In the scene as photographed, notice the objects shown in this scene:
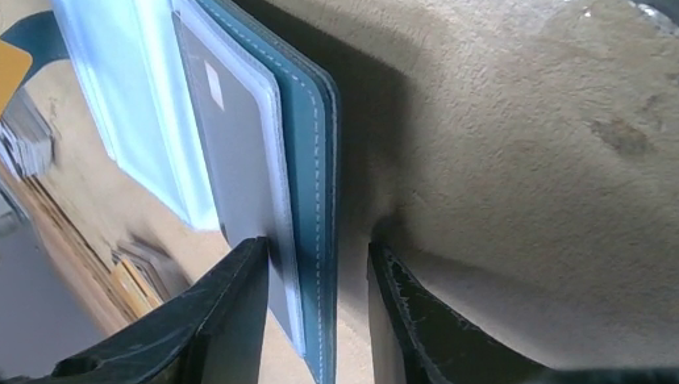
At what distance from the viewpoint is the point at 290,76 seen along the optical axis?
10.4 cm

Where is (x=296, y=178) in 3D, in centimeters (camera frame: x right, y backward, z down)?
(-0.9, -11.7, -0.3)

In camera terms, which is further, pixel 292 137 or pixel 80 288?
pixel 80 288

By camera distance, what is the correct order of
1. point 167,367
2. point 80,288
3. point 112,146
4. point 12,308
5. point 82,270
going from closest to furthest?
1. point 167,367
2. point 112,146
3. point 82,270
4. point 80,288
5. point 12,308

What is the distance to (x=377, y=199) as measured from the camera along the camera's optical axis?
0.14m

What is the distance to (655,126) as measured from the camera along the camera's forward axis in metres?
0.08

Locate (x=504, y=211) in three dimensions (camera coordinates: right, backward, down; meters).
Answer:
(0.032, -0.110, 0.004)

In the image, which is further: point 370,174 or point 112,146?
point 112,146

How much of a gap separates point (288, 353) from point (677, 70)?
0.675 feet

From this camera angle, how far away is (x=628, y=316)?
4.02 inches

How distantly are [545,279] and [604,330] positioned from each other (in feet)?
0.05

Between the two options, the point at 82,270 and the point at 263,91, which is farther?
the point at 82,270

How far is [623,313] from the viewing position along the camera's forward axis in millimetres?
103

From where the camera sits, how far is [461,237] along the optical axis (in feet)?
0.41

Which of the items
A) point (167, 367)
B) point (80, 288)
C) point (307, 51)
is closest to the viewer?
point (167, 367)

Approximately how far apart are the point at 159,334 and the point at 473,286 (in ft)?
0.24

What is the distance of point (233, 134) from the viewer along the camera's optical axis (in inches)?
5.45

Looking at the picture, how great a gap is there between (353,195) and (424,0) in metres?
0.06

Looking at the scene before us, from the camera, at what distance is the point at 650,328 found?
0.10 meters

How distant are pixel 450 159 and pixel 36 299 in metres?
0.68

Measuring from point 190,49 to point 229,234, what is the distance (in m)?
0.07

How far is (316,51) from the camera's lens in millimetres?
125

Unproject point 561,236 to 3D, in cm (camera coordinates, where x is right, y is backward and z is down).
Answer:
(4.0, -10.3, 0.8)
